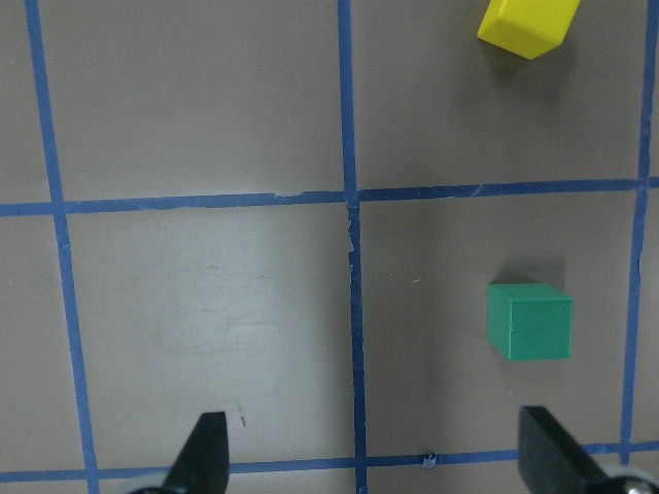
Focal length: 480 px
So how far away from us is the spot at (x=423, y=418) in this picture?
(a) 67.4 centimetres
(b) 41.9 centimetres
b
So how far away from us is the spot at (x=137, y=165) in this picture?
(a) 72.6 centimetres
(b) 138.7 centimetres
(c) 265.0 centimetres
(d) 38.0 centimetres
d
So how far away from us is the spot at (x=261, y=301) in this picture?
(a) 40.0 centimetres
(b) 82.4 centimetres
a
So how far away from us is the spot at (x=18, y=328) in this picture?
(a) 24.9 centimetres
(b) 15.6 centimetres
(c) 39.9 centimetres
c
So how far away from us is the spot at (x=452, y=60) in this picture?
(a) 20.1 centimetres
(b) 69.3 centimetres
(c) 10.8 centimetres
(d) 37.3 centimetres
d
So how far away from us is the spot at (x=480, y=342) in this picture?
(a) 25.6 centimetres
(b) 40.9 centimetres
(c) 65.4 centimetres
b
